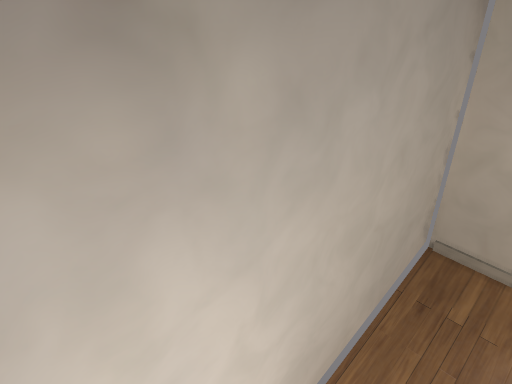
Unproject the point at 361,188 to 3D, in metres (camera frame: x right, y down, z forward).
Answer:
(0.567, -0.019, 1.998)

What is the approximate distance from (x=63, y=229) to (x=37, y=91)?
306mm

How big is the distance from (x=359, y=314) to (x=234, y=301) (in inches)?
71.50

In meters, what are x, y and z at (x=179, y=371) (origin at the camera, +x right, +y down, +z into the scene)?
(-0.285, 0.669, 1.387)

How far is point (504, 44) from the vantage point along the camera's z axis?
93.55 inches

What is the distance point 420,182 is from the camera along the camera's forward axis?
110.00 inches

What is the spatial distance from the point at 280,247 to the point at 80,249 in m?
0.887

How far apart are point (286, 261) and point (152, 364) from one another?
70.2 cm

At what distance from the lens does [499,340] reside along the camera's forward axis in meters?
2.921

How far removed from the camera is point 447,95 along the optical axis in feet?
8.104

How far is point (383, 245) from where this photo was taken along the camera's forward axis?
2.714 metres

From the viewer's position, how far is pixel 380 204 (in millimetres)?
2322

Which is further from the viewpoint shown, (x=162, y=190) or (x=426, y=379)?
(x=426, y=379)

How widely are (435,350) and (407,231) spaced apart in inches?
37.13

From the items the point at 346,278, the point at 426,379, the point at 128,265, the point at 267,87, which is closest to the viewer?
the point at 128,265

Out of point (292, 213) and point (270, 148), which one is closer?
point (270, 148)

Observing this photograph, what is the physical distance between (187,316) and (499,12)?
2.545 m

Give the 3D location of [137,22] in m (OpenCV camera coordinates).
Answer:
(-0.247, -0.353, 0.773)

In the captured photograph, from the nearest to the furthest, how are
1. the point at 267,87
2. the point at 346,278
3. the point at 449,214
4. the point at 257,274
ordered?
the point at 267,87 → the point at 257,274 → the point at 346,278 → the point at 449,214

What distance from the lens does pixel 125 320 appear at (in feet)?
3.540

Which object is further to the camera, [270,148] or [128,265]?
[270,148]

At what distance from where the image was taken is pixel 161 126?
0.915 metres

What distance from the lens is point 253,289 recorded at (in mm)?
1559
